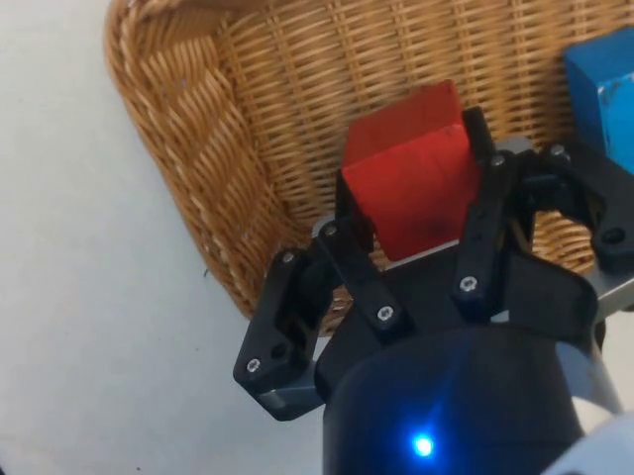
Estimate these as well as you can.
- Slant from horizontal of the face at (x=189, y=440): 0 deg
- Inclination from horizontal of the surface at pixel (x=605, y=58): 89 deg
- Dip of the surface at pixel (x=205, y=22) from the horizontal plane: 69 deg
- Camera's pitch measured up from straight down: 32 deg
